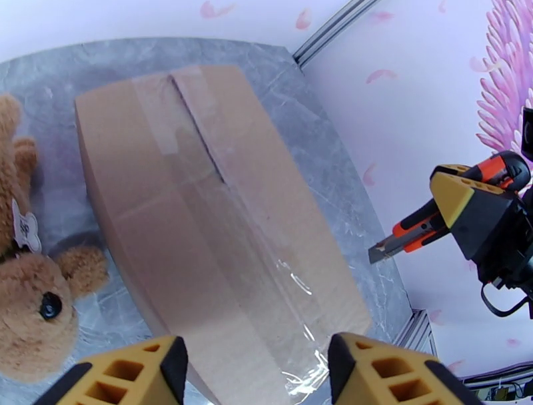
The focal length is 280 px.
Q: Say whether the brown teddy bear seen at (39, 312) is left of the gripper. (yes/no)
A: Yes
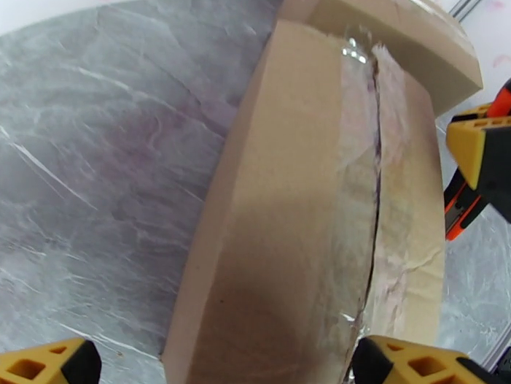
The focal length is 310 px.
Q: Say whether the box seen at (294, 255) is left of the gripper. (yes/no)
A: No
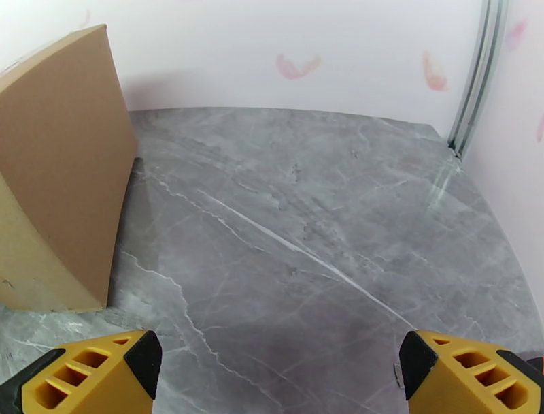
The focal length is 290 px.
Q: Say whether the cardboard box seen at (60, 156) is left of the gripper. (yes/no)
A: Yes
